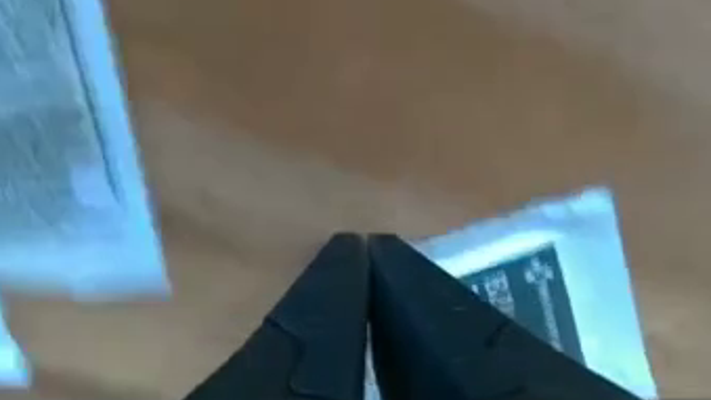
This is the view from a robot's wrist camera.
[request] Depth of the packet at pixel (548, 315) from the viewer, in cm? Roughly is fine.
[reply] Approximately 12 centimetres.
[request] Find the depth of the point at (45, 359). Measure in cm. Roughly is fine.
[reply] Approximately 12 centimetres.
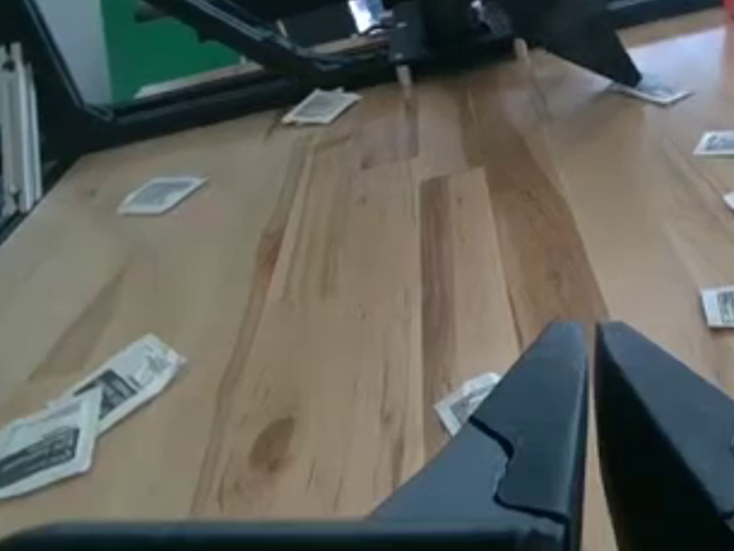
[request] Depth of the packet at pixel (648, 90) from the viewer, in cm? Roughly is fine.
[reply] Approximately 54 centimetres.
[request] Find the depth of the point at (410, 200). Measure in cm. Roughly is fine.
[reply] Approximately 50 centimetres.
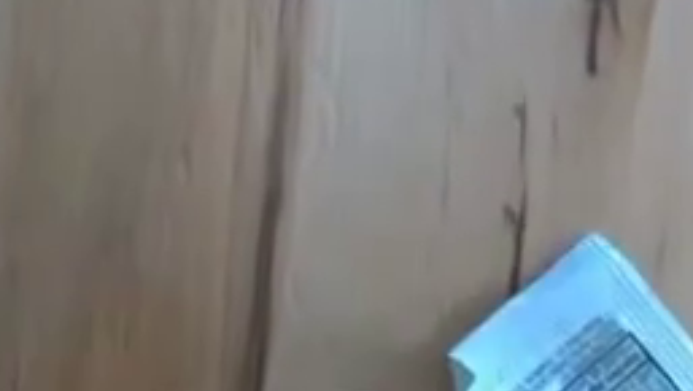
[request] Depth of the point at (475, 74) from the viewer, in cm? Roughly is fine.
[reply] Approximately 12 centimetres.
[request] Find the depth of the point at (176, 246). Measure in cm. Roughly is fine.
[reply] Approximately 11 centimetres.
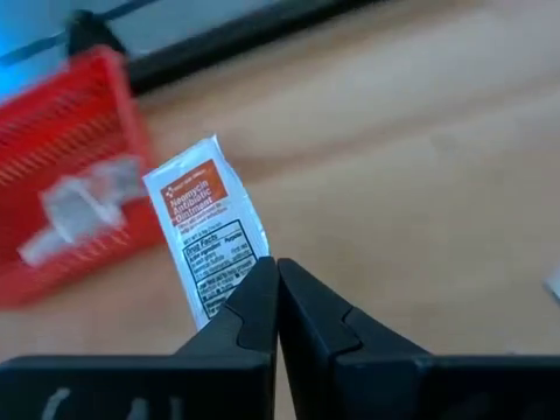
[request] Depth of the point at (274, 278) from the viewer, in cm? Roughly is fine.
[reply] Approximately 9 centimetres.
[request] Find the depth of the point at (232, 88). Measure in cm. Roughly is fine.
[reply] Approximately 25 centimetres.
